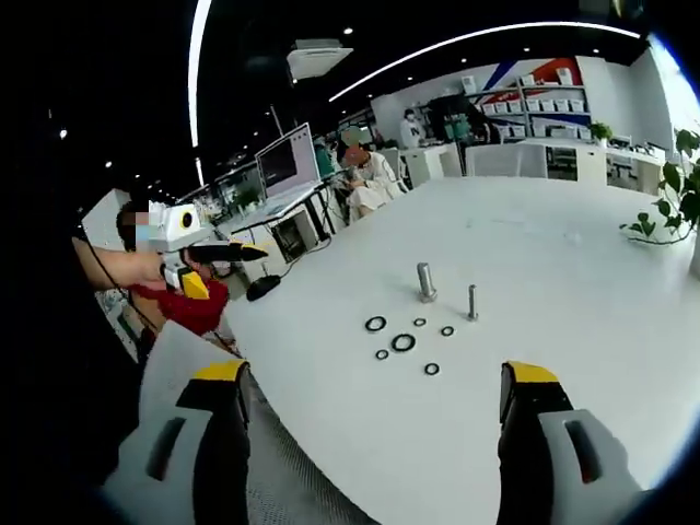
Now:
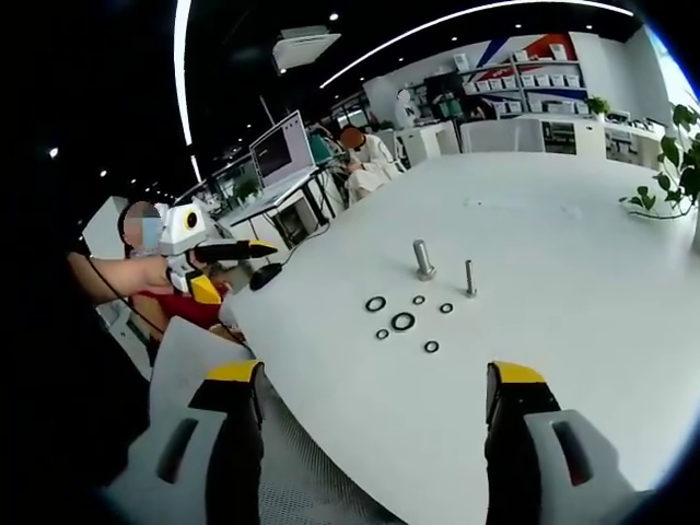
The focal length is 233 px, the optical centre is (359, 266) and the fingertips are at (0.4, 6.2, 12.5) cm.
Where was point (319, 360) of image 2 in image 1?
[317, 375]
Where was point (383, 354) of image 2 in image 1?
[381, 375]
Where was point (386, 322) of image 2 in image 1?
[386, 342]
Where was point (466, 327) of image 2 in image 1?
[467, 350]
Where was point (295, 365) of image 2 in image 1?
[291, 379]
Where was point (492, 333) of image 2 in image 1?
[493, 354]
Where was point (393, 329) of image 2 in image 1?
[393, 350]
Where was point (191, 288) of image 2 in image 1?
[183, 283]
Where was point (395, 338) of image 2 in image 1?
[394, 359]
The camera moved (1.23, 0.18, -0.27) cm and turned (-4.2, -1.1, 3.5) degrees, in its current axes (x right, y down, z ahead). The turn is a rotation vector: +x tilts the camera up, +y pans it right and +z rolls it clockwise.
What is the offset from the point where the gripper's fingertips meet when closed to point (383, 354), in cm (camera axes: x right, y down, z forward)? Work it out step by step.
Same point in image 1: (381, 375)
Lens distortion: small
With the camera's turn undone = (381, 375) rotated by (4.2, 1.1, -3.5) degrees = (391, 353)
Disparity in x = 391 - 383 = 8 px, too small to triangulate
Estimated depth ≈ 29.6 cm
Right of the camera ≈ 3.1 cm
Down from the camera ≈ 11.9 cm
Offset = (right, down, depth) - fingertips = (3.1, 11.9, 29.6) - (0.4, 6.2, 12.5) = (2.7, 5.7, 17.1) cm
If I closed now, would that point be between the fingertips? no
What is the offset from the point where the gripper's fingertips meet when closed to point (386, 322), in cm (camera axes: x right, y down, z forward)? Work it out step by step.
Same point in image 1: (386, 342)
Lens distortion: small
With the camera's turn undone = (386, 342) rotated by (4.2, 1.1, -3.5) degrees = (394, 322)
Disparity in x = 394 - 386 = 8 px, too small to triangulate
Estimated depth ≈ 34.3 cm
Right of the camera ≈ 4.0 cm
Down from the camera ≈ 8.5 cm
Offset = (right, down, depth) - fingertips = (4.0, 8.5, 34.3) - (0.4, 6.2, 12.5) = (3.6, 2.3, 21.8) cm
If I closed now, would that point be between the fingertips? no
